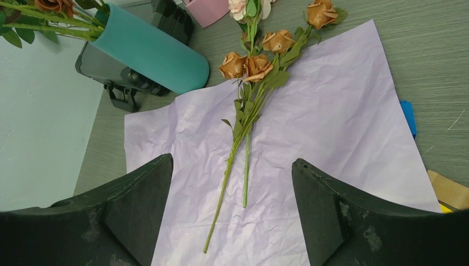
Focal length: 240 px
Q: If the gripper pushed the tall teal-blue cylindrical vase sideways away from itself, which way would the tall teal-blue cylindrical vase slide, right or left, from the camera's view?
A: left
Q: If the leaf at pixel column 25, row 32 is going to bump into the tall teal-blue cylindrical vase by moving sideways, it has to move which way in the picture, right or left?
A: right
